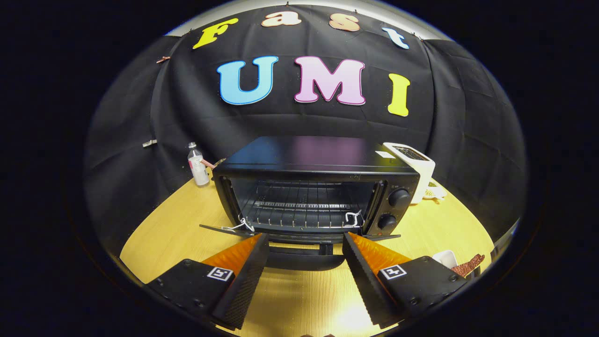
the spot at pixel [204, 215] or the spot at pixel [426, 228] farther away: the spot at pixel [204, 215]
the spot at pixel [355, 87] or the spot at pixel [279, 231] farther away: the spot at pixel [355, 87]
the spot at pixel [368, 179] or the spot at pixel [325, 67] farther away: the spot at pixel [325, 67]
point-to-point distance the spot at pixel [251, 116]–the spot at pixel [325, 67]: 458 mm
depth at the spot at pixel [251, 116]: 656 mm
